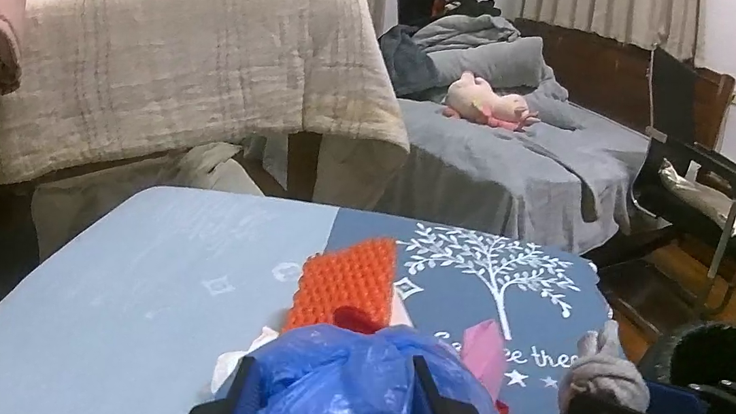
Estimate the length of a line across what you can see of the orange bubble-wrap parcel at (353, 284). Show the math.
True span ≈ 6.2 cm
Edge pixels: (298, 283), (393, 285)
Apparent span = √((393 − 298)² + (285 − 283)²) = 95 px
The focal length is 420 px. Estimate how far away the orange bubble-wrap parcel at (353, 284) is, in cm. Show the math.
Depth = focal length × true span ÷ apparent span = 420 × 6.2 ÷ 95 = 27.4 cm
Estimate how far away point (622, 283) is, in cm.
135.0
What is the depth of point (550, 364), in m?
0.30
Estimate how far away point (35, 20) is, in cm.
38.7
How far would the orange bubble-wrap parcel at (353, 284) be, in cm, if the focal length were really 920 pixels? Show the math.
Depth = focal length × true span ÷ apparent span = 920 × 6.2 ÷ 95 = 60.0 cm
